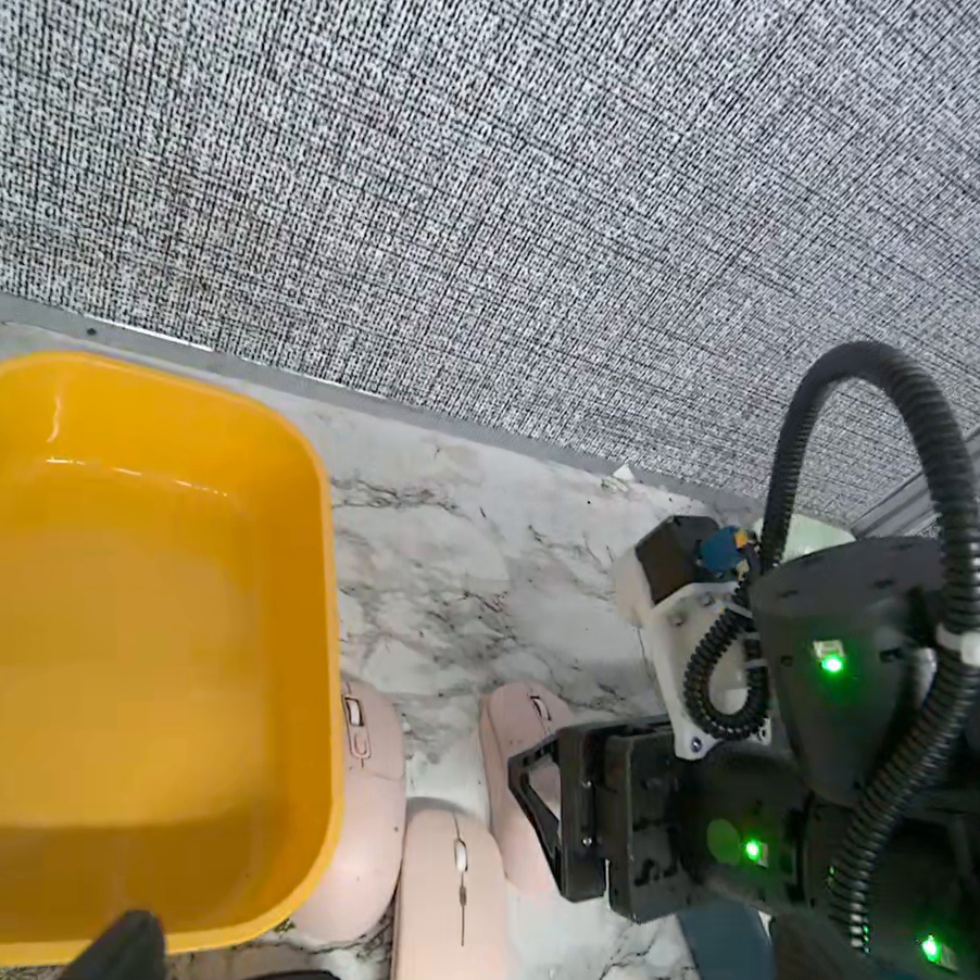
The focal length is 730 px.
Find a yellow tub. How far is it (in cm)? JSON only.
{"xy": [88, 759], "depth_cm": 30.8}
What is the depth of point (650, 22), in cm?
39.5
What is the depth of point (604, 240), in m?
0.50
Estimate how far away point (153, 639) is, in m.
0.35
